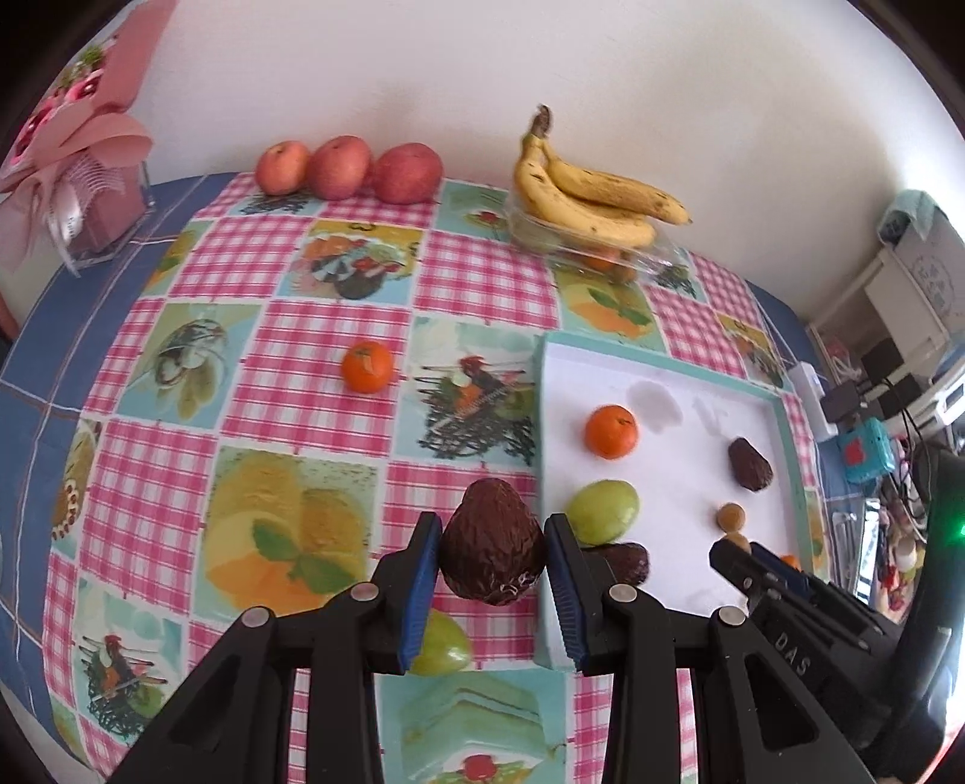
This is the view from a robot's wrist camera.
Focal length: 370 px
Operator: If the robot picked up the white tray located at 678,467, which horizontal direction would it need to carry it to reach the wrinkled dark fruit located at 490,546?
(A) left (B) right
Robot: A
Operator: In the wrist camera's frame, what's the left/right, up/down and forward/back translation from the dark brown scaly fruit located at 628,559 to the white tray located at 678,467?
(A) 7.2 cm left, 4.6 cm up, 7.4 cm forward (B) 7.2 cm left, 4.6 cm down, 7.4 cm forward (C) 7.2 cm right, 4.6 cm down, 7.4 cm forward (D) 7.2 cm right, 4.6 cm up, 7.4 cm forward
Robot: D
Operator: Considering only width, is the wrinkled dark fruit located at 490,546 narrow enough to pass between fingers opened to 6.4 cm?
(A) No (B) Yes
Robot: B
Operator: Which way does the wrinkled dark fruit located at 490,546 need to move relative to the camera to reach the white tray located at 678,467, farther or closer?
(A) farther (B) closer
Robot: A
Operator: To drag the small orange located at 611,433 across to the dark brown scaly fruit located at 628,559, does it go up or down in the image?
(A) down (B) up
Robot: A
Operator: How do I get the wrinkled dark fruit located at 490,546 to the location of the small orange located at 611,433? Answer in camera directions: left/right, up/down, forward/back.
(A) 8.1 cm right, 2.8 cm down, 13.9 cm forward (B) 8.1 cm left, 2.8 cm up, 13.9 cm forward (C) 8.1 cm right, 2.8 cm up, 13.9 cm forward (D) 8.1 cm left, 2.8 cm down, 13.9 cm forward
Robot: C
